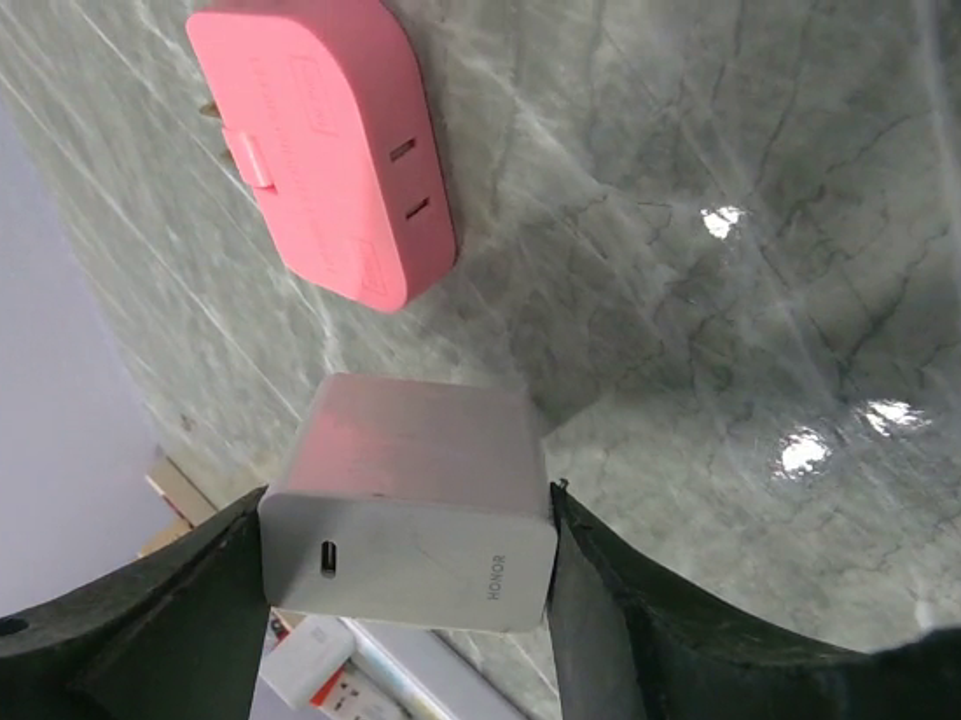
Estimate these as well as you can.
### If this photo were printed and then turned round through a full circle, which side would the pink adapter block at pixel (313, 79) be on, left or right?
Left.

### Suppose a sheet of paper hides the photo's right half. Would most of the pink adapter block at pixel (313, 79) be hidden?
No.

